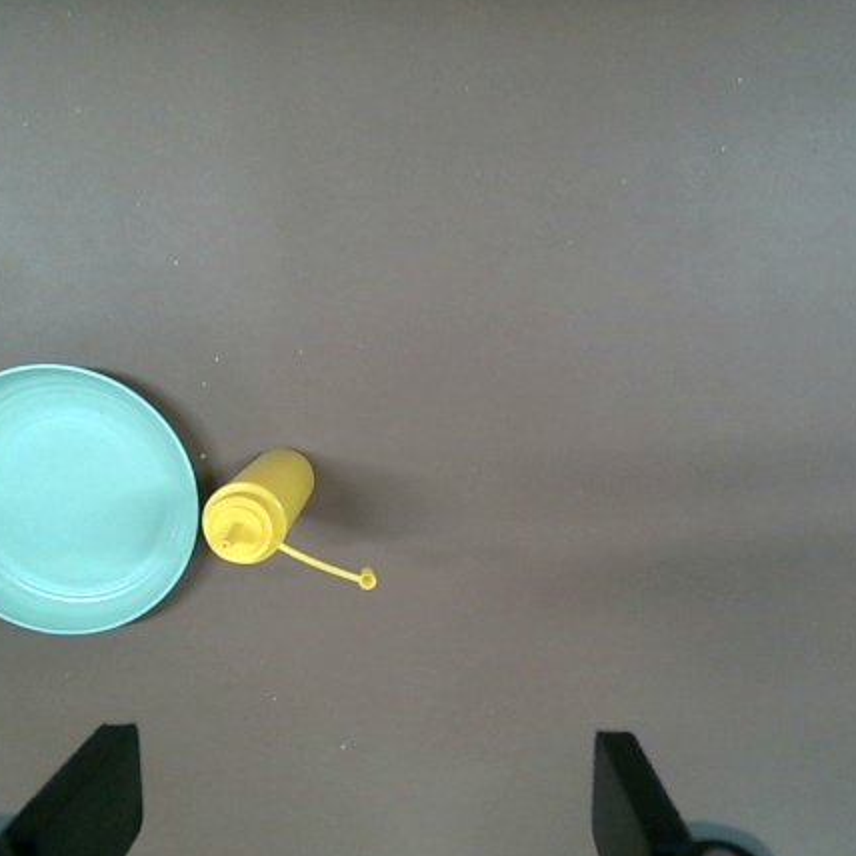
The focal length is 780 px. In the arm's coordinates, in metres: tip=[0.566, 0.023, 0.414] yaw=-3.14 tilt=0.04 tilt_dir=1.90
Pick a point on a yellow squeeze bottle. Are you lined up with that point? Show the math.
Yellow squeeze bottle: pixel (249, 513)
Going straight down, the gripper lands at: (397, 458)
Error right in the image ≈ -0.080 m
Error up in the image ≈ -0.007 m
Image right, in the arm's axes = (cos(yaw), sin(yaw)) = (cos(-3.14), sin(-3.14)) = (-1.000, -0.002)
Image up, in the arm's axes = (-sin(yaw), cos(yaw)) = (0.002, -1.000)
Move = error right × image right + error up × image up = -0.080 × (-1.000, -0.002) + (-0.007) × (0.002, -1.000) = (0.080, 0.007) m
Goal = tip + move = (0.566, 0.023) + (0.080, 0.007) = (0.646, 0.030) m
Distance to move = √(0.080² + 0.007²) = 0.080 m
Lined up (within 0.02 m)? 0.080 ≥ 0.02, so no
